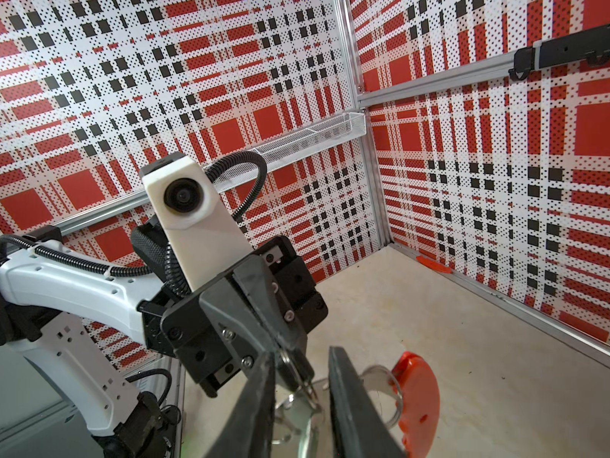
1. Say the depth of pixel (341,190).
85.3 centimeters.
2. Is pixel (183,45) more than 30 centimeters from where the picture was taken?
Yes.
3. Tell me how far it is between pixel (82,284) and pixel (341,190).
70.3 centimeters.
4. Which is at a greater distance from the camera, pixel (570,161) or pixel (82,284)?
Pixel (570,161).
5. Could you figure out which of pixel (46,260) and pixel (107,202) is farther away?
Pixel (107,202).
